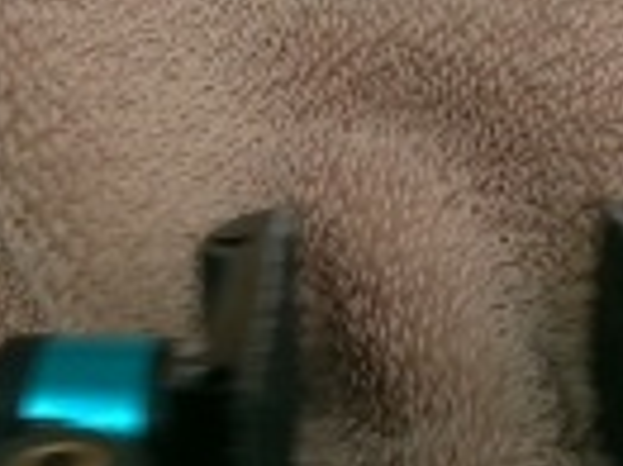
From where the picture was taken, the spot at pixel (615, 454) is about 9 centimetres away.
By my estimate, the spot at pixel (354, 335) is 10 centimetres from the camera.
The distance between the lens and the spot at pixel (311, 35) is 13 centimetres.
